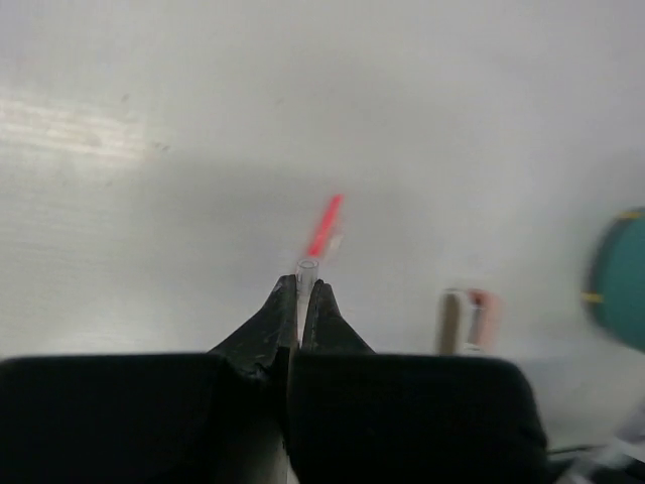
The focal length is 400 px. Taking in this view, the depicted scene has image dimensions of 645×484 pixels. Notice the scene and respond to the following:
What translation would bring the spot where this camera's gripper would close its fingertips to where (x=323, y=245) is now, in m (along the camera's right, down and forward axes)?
(0.006, -0.017, 0.138)

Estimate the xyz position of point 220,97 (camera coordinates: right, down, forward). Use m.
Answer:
(-0.064, -0.092, 0.245)

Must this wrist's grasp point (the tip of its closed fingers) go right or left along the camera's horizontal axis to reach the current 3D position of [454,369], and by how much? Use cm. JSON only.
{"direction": "right", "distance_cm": 1.7}

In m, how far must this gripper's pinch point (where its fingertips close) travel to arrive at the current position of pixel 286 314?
0.044

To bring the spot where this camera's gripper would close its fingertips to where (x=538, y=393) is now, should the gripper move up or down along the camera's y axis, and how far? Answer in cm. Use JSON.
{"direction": "down", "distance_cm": 13.8}

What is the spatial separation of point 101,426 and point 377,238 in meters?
0.281

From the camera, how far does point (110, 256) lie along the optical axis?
233 millimetres

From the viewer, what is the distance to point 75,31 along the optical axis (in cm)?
21.1

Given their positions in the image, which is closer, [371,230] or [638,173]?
[371,230]

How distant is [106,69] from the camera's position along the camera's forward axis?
0.720ft

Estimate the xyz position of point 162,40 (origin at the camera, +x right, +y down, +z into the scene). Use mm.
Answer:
(-93, -119, 229)

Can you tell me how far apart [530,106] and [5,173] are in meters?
0.391

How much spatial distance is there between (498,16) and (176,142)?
27.7 cm

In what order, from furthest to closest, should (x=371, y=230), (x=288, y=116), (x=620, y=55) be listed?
1. (x=620, y=55)
2. (x=371, y=230)
3. (x=288, y=116)

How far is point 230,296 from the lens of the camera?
265mm

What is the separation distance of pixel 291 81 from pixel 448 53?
13.4 centimetres

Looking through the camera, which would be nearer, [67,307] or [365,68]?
[67,307]

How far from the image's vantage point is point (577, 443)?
1.478ft

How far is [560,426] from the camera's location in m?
0.433

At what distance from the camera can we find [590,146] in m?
0.388

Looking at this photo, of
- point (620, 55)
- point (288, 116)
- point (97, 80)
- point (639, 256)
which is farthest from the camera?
point (620, 55)

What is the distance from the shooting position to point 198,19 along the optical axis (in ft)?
0.769

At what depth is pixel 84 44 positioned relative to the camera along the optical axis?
8.42 inches

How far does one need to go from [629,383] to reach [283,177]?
496 mm

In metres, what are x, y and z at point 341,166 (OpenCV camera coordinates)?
(0.013, -0.056, 0.284)

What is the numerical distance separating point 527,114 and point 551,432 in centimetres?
33.7

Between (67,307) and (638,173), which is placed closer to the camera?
(67,307)
